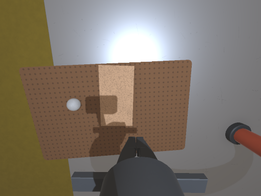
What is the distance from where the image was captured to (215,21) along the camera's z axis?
34.1cm

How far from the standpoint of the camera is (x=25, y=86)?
356 millimetres

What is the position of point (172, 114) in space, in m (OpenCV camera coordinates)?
(0.163, 0.062, 0.406)

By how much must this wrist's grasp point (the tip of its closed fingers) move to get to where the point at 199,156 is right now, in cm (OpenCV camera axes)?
(29.4, 20.1, 31.9)

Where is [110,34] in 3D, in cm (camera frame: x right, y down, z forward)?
(-6.2, -20.2, 33.4)

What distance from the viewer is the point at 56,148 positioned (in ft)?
1.363

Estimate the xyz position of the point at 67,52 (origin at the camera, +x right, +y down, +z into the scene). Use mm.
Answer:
(-202, -147, 340)

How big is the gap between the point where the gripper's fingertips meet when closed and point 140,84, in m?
0.256

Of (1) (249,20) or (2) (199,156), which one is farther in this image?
(2) (199,156)

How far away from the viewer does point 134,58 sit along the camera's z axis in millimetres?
354

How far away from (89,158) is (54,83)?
322 mm

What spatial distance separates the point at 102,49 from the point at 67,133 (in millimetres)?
333

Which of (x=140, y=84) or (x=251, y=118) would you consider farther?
(x=251, y=118)

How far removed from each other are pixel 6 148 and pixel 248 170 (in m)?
2.336

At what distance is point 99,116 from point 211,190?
2.128 feet

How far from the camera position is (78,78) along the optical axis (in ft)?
1.176

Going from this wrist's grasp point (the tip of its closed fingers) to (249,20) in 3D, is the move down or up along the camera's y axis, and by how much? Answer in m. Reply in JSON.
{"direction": "up", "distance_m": 0.313}

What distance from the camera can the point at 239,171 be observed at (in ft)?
1.615

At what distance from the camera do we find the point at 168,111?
0.404 m

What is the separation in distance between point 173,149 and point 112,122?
0.300 metres

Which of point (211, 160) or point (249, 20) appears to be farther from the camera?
point (211, 160)

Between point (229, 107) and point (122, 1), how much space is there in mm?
535

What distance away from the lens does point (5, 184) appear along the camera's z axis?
58.19 inches

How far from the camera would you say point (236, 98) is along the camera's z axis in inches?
16.00
